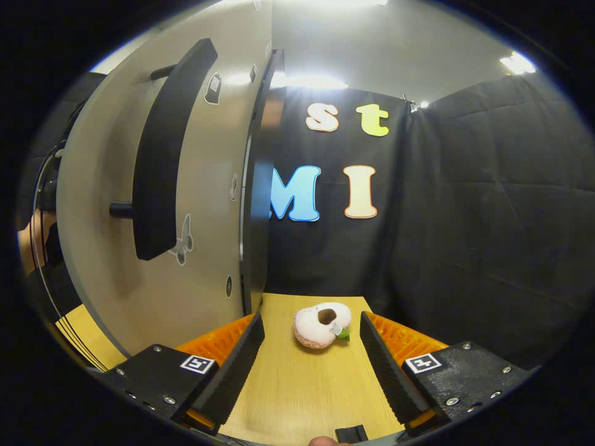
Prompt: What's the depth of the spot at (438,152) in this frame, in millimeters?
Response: Looks like 713 millimeters.

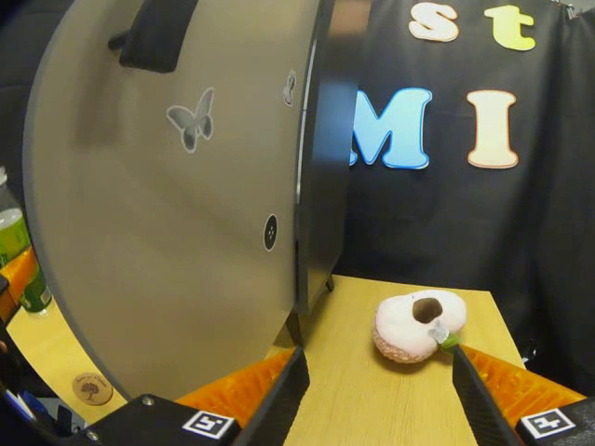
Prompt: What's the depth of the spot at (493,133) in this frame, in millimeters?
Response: Looks like 711 millimeters.

